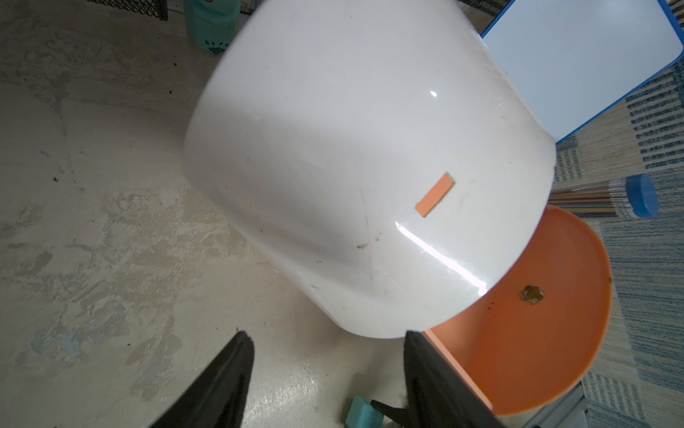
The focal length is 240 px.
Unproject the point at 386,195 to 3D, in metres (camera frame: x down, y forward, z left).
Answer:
(-0.006, 0.107, -0.024)

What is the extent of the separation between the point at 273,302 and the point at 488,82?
0.959ft

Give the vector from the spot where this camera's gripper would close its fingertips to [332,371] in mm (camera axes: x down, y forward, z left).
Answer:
(154, 225, 0)

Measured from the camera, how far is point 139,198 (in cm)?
26.0

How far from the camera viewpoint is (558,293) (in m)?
0.20

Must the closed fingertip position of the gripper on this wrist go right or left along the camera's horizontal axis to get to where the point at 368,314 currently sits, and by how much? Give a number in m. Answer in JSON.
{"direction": "right", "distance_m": 0.020}

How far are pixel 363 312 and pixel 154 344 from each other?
0.24m

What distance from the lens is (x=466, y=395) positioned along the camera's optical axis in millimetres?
64

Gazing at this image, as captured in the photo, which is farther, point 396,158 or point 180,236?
point 180,236

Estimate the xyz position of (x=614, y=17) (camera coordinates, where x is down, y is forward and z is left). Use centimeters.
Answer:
(-26.3, 35.2, -41.7)

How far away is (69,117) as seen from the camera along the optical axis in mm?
244

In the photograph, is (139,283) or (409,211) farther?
(139,283)

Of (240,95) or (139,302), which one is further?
(139,302)

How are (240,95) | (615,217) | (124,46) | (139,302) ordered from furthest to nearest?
(615,217), (124,46), (139,302), (240,95)

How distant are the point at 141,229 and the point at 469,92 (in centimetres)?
31.3

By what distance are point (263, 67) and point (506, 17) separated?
450mm

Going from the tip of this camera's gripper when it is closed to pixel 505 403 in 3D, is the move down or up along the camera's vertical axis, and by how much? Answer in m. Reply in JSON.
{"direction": "down", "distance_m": 0.080}

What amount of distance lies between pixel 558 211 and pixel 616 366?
0.62 m

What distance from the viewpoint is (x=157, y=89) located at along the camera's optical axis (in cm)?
28.4

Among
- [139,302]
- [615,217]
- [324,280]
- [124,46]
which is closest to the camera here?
[324,280]

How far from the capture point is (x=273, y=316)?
0.30m

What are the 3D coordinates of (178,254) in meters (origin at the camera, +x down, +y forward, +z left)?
(0.048, 0.267, 0.171)

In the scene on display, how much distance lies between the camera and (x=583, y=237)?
0.673 ft

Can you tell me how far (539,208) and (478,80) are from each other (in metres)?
0.07

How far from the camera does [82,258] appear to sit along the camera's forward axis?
0.23 m

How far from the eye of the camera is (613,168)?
52.2 centimetres

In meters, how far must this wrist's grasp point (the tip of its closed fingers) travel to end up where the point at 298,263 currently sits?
0.05
